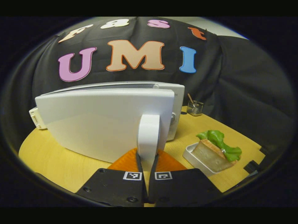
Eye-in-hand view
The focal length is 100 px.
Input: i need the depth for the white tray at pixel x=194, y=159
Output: About 20.0 centimetres
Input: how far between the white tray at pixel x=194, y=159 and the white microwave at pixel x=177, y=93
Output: About 19.8 centimetres
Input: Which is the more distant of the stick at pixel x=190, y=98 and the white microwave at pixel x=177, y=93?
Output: The stick
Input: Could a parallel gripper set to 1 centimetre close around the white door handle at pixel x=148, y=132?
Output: No
